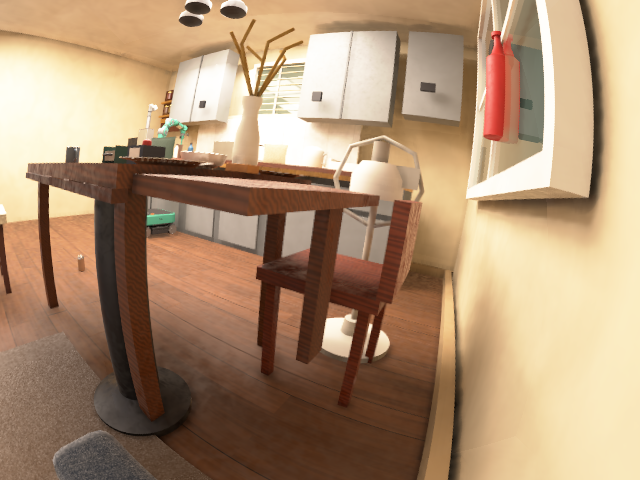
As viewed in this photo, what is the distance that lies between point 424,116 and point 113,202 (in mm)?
2643

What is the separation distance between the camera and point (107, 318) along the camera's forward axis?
2.145ft

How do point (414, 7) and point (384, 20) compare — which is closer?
point (414, 7)

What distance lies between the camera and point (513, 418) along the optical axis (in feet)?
1.410

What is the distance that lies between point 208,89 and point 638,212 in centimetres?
429.7

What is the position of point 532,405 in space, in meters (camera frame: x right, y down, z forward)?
(0.396, 0.309, 0.375)

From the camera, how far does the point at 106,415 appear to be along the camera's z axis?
64.5 cm

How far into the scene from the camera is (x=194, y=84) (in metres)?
3.545

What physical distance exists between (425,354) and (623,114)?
1.471 meters

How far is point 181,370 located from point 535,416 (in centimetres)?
121.5

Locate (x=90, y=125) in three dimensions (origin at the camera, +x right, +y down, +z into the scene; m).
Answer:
(-3.621, -1.807, 3.312)

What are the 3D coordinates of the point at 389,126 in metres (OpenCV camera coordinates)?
(0.710, -1.160, 2.751)

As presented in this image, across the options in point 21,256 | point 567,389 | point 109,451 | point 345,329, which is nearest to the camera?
point 567,389

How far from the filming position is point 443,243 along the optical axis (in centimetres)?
298.0

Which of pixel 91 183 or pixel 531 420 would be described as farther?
pixel 91 183

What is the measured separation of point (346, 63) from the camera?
2.629 metres

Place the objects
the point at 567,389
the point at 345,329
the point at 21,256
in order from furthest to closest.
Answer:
1. the point at 21,256
2. the point at 345,329
3. the point at 567,389

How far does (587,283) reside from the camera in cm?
31.9

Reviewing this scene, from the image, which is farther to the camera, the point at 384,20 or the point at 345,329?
the point at 384,20

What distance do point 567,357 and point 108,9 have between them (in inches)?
171.31

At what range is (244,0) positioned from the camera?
2.225 metres

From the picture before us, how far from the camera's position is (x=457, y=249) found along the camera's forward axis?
2.922m

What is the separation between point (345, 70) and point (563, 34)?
2745 millimetres
